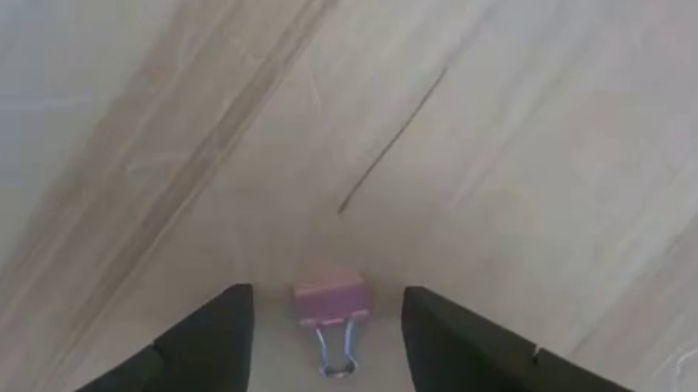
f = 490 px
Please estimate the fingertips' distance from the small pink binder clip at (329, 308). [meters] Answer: Something like 0.008 m.
